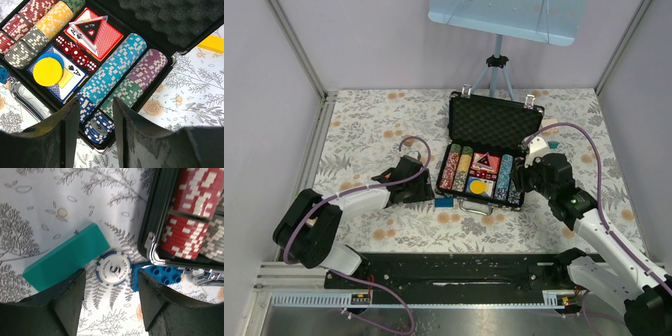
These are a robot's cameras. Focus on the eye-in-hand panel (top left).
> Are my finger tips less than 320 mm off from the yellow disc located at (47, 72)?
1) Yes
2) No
1)
